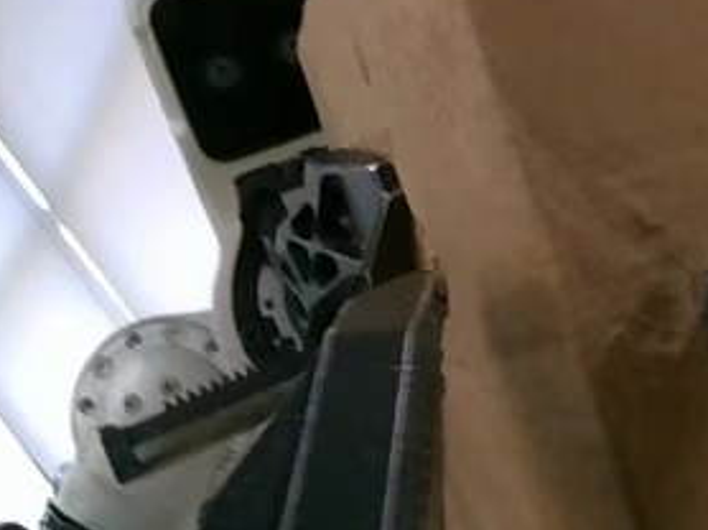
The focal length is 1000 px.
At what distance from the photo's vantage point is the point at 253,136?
245 millimetres

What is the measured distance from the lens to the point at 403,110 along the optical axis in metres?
0.123

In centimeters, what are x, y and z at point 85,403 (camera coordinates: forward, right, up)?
(31.0, -7.8, -4.1)

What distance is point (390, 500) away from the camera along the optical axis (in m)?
0.064

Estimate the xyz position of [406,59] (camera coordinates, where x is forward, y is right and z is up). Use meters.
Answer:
(0.118, 0.006, 0.024)

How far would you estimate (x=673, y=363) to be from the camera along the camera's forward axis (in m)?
0.097

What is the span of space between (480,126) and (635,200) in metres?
0.018

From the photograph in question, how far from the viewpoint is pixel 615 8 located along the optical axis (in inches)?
3.97

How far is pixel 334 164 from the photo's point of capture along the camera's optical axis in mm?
148

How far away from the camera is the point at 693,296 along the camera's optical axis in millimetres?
98

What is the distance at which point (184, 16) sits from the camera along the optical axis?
0.780ft

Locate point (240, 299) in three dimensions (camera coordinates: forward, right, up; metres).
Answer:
(0.231, -0.025, -0.008)

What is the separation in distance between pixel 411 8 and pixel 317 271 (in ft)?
0.249

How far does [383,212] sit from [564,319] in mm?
40

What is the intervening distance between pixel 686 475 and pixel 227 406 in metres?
0.112

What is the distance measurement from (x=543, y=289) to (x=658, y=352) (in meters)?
0.013

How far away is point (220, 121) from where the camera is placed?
0.243 m
